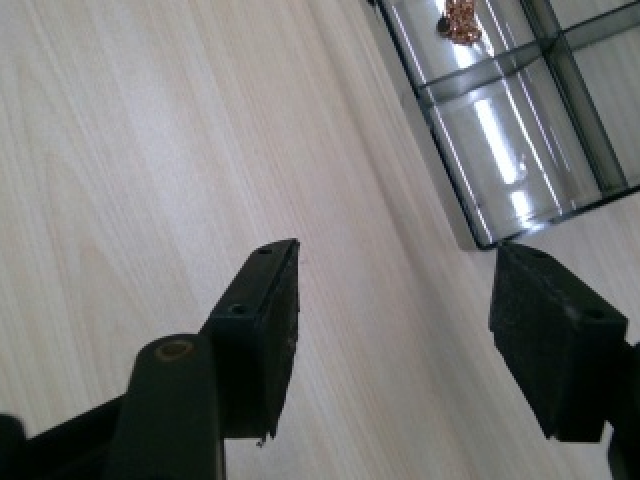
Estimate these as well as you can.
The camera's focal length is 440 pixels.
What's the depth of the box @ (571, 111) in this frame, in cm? The depth is 17.2 cm.
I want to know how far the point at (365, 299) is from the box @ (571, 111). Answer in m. Just about 0.116 m.
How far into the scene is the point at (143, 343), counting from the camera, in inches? Somewhere near 7.5 in.
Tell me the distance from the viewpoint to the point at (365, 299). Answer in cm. 18.0 cm from the camera.
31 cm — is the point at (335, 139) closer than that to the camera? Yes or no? yes
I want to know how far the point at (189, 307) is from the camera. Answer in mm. It's about 188 mm away.
